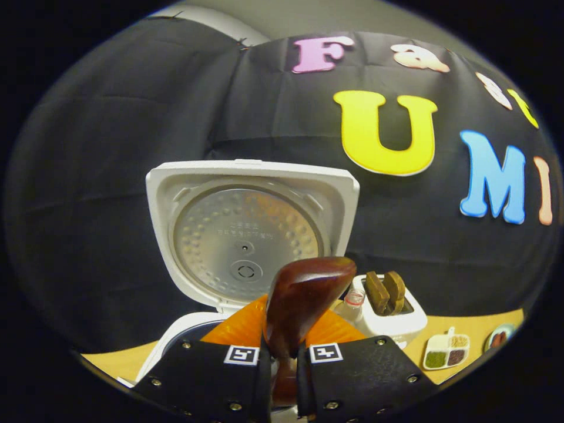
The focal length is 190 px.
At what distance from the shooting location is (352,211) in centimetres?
17.0

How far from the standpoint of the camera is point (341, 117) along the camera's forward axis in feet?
1.588

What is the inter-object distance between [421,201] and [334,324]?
50.1cm

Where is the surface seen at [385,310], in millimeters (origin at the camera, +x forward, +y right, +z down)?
(239, 172, 185)

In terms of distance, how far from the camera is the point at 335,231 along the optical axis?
7.15 inches

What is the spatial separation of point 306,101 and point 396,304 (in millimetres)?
657

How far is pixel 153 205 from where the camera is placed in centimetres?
15.4

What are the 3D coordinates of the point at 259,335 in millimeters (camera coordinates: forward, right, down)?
(80, -12, 75)

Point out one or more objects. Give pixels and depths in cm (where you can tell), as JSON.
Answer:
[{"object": "open lid", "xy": [250, 235], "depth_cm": 18.2}, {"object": "small water bottle", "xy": [353, 298]}, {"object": "white toaster", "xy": [388, 314], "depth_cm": 23.0}, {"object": "wooden table", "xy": [477, 332]}, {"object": "dark wooden spoon", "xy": [303, 293], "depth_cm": 5.9}]

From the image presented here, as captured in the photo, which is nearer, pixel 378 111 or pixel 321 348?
pixel 321 348

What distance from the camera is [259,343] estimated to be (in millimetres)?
73

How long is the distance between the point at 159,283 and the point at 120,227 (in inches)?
13.29

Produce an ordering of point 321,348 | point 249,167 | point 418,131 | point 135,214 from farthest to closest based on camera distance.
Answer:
point 135,214 > point 418,131 > point 249,167 > point 321,348

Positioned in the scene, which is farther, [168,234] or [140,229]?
[140,229]

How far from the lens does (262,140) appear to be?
0.592 meters

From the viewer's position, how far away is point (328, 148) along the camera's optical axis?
0.513 meters

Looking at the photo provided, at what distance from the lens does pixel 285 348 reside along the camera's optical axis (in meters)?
0.070

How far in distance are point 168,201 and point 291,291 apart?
158 mm
